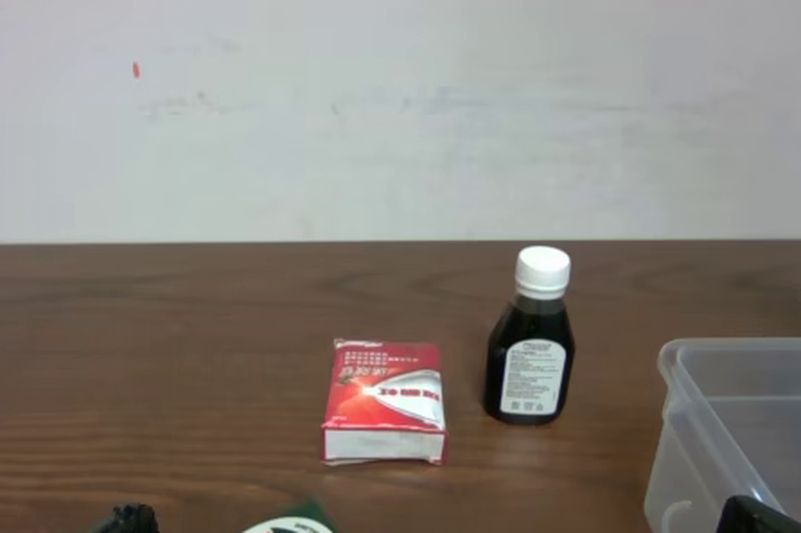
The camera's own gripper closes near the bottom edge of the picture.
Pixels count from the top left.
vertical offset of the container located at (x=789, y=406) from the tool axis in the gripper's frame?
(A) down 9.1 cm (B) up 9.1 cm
(A)
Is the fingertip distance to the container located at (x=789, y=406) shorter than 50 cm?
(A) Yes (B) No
(A)
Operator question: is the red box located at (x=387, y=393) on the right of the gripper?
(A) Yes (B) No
(B)
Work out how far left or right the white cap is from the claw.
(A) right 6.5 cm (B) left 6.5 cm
(A)
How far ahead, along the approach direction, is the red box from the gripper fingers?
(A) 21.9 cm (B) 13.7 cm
(A)
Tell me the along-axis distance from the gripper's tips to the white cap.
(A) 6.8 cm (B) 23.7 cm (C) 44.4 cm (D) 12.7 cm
(B)
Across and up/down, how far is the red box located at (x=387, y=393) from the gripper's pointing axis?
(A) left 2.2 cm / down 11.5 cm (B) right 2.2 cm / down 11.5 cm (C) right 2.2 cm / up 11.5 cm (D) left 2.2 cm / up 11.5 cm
(A)
